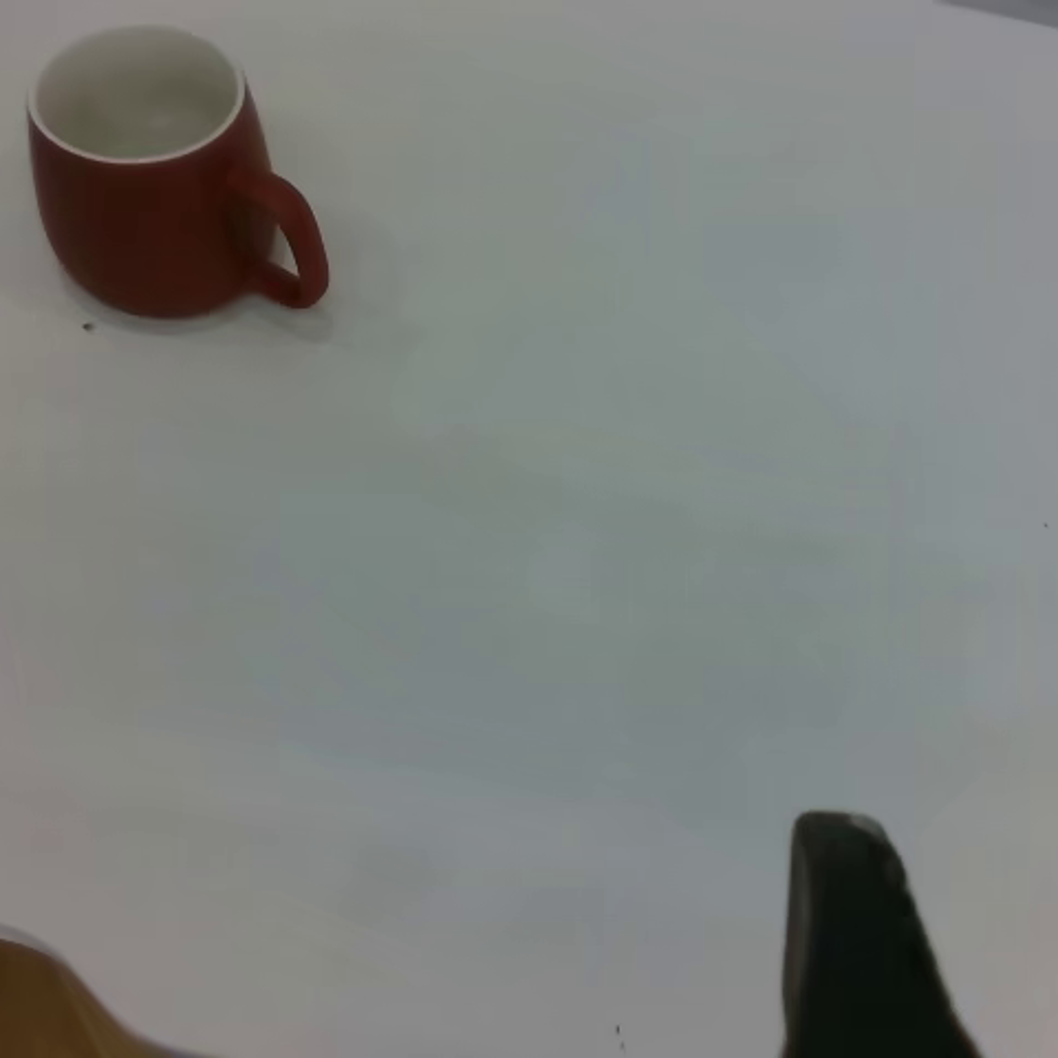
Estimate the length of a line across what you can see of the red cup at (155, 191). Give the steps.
Real span ~ 9.8 cm
Edges: (53, 243), (264, 138)
Span in the image = sqrt((264 - 53)**2 + (243 - 138)**2) = 236 px
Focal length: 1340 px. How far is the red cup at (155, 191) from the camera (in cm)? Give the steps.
Distance = focal length * real span / span in the image = 1340 * 9.8 / 236 = 55.6 cm
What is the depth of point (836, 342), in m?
0.610
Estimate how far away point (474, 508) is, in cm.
54.8
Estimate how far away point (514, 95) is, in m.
0.672
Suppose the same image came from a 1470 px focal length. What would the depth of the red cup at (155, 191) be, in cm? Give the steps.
Distance = focal length * real span / span in the image = 1470 * 9.8 / 236 = 61.0 cm
